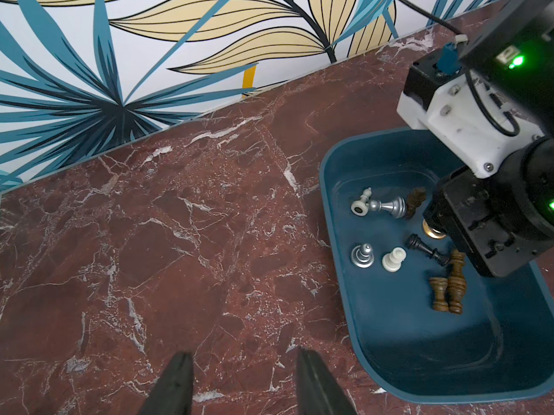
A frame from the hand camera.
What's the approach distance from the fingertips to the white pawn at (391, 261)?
That'd be 20.0 centimetres.
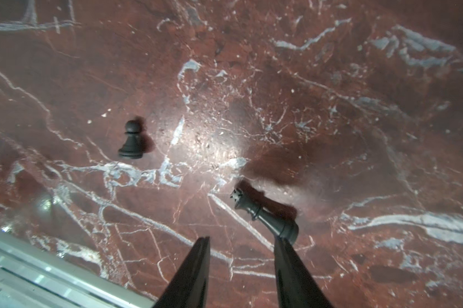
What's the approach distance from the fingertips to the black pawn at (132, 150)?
That'd be 4.7 centimetres.
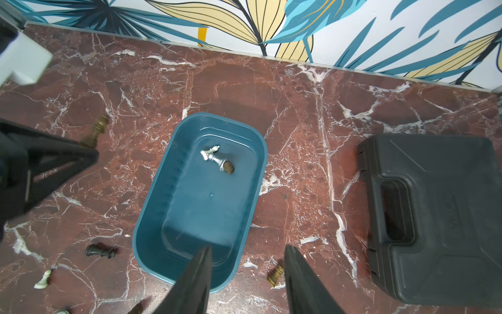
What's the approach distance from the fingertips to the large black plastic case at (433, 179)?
That'd be 16.7 centimetres.
